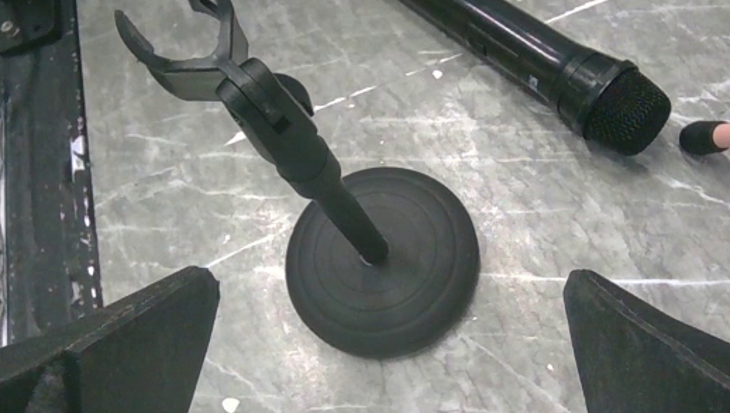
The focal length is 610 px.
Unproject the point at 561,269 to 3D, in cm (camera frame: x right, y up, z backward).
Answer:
(11.1, -3.6, -33.8)

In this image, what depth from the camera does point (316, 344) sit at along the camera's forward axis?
0.358 m

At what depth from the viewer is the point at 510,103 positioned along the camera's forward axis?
387 mm

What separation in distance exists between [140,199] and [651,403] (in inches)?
15.45

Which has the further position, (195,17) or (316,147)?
(195,17)

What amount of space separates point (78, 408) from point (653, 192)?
0.326 m

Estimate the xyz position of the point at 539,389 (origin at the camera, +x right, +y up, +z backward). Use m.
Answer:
(0.092, -0.097, -0.317)

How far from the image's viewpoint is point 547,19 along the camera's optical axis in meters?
0.404

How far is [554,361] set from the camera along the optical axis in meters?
0.320

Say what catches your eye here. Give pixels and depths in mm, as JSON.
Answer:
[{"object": "black microphone", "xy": [505, 20], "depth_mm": 371}]

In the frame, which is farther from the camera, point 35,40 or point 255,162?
point 35,40

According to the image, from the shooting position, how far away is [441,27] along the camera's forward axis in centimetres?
41.0

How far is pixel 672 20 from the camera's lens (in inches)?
14.97

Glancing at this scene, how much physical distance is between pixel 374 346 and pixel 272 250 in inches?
3.74

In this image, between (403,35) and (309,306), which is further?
(403,35)

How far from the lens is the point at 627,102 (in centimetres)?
31.9

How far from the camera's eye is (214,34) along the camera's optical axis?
0.472m

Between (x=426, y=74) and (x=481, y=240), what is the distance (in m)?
0.125
